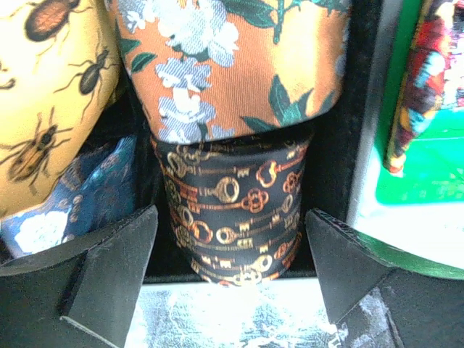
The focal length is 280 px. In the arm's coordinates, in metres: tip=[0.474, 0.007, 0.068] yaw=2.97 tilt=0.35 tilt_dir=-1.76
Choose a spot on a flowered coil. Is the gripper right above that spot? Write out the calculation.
Flowered coil: pixel (225, 65)
Spot straight below the gripper: (229, 213)
Error right in the image ≈ -0.001 m
Error up in the image ≈ 0.079 m
Image right, in the arm's axes = (cos(yaw), sin(yaw)) = (cos(2.97), sin(2.97)) = (-0.985, 0.171)
Image up, in the arm's axes = (-sin(yaw), cos(yaw)) = (-0.171, -0.985)
Move = error right × image right + error up × image up = -0.001 × (-0.985, 0.171) + 0.079 × (-0.171, -0.985) = (-0.013, -0.078) m
Target = tip + move = (0.474, 0.007) + (-0.013, -0.078) = (0.461, -0.071) m
Distance to move = √((-0.013)² + (-0.078)²) = 0.079 m
Lined up (within 0.02 m)? 0.079 ≥ 0.02, so no
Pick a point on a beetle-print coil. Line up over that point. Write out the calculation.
Beetle-print coil: pixel (51, 94)
Spot straight below the gripper: (229, 213)
Error right in the image ≈ -0.052 m
Error up in the image ≈ 0.071 m
Image right, in the arm's axes = (cos(yaw), sin(yaw)) = (cos(2.97), sin(2.97)) = (-0.985, 0.171)
Image up, in the arm's axes = (-sin(yaw), cos(yaw)) = (-0.171, -0.985)
Move = error right × image right + error up × image up = -0.052 × (-0.985, 0.171) + 0.071 × (-0.171, -0.985) = (0.039, -0.079) m
Target = tip + move = (0.474, 0.007) + (0.039, -0.079) = (0.513, -0.072) m
Distance to move = √(0.039² + (-0.079)²) = 0.088 m
Lined up before the move (within 0.02 m)? 0.088 ≥ 0.02, so no
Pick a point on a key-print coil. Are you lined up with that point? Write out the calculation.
Key-print coil: pixel (232, 210)
Spot straight below the gripper: (229, 213)
Error right in the image ≈ 0.001 m
Error up in the image ≈ 0.024 m
Image right, in the arm's axes = (cos(yaw), sin(yaw)) = (cos(2.97), sin(2.97)) = (-0.985, 0.171)
Image up, in the arm's axes = (-sin(yaw), cos(yaw)) = (-0.171, -0.985)
Move = error right × image right + error up × image up = 0.001 × (-0.985, 0.171) + 0.024 × (-0.171, -0.985) = (-0.005, -0.023) m
Target = tip + move = (0.474, 0.007) + (-0.005, -0.023) = (0.469, -0.016) m
Distance to move = √((-0.005)² + (-0.023)²) = 0.024 m
Lined up (within 0.02 m)? 0.024 ≥ 0.02, so no
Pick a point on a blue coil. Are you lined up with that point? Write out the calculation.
Blue coil: pixel (79, 196)
Spot straight below the gripper: (229, 213)
Error right in the image ≈ -0.061 m
Error up in the image ≈ 0.028 m
Image right, in the arm's axes = (cos(yaw), sin(yaw)) = (cos(2.97), sin(2.97)) = (-0.985, 0.171)
Image up, in the arm's axes = (-sin(yaw), cos(yaw)) = (-0.171, -0.985)
Move = error right × image right + error up × image up = -0.061 × (-0.985, 0.171) + 0.028 × (-0.171, -0.985) = (0.055, -0.038) m
Target = tip + move = (0.474, 0.007) + (0.055, -0.038) = (0.529, -0.031) m
Distance to move = √(0.055² + (-0.038)²) = 0.067 m
Lined up (within 0.02 m)? 0.067 ≥ 0.02, so no
